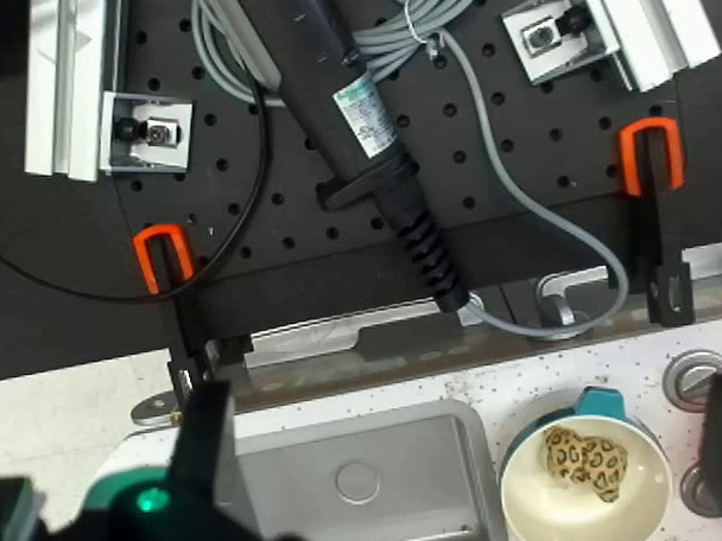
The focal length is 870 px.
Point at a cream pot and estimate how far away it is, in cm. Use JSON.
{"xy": [576, 529], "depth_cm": 66.3}
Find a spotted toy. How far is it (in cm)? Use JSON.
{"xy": [586, 460], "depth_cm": 65.1}
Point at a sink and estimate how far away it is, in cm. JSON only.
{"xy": [410, 450], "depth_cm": 81.7}
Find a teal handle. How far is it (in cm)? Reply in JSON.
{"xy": [599, 403], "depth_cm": 62.4}
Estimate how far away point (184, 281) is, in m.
0.529
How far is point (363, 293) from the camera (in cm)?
52.9
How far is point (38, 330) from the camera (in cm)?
56.8
